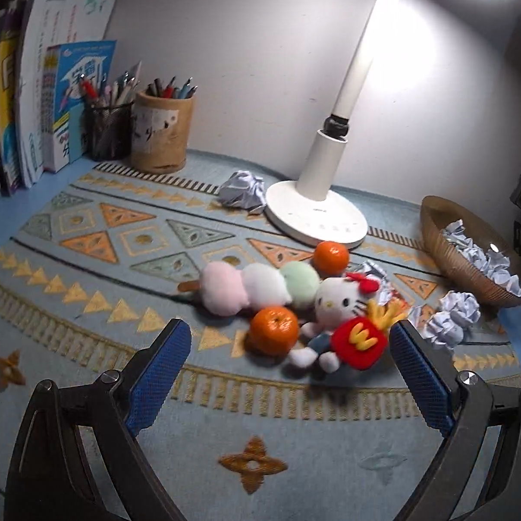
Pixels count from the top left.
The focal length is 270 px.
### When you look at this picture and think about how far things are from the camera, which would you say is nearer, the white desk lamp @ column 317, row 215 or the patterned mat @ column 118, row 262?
the patterned mat

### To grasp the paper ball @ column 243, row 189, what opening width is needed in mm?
approx. 59 mm

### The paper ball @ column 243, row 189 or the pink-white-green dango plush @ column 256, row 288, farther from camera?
the paper ball

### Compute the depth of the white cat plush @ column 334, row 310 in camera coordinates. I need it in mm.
approx. 199 mm

